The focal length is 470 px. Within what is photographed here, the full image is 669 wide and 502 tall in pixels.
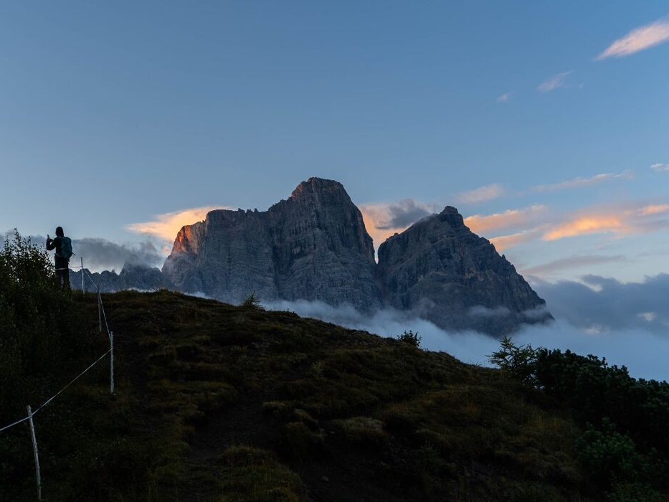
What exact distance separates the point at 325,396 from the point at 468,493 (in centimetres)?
777

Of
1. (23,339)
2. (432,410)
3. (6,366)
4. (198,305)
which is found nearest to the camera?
(6,366)

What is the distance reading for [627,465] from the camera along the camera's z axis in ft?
58.0

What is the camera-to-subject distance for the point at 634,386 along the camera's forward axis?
73.1 feet

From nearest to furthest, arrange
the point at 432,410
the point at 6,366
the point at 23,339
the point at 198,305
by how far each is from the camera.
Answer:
1. the point at 6,366
2. the point at 23,339
3. the point at 432,410
4. the point at 198,305

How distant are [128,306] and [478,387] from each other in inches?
923

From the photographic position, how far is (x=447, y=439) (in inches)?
756

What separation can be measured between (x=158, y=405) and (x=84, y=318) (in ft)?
30.4

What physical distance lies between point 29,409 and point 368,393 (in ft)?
48.6

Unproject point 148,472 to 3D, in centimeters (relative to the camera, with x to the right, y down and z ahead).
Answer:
(-515, 612, 1295)

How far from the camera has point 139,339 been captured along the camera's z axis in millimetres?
26491

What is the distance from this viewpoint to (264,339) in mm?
28515

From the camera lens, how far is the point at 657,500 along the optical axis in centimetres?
1651

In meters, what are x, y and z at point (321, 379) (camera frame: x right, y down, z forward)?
(-0.64, 6.43, 23.48)

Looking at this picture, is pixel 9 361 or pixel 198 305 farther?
pixel 198 305

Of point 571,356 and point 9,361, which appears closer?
point 9,361

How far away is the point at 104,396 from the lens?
18629 mm

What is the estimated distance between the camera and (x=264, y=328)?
30157 millimetres

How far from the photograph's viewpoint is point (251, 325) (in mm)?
30611

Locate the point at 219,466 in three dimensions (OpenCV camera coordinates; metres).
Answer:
(-3.54, 6.67, 14.50)

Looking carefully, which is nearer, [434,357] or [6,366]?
[6,366]

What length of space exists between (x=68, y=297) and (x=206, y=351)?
7505 millimetres

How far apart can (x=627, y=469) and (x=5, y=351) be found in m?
23.0
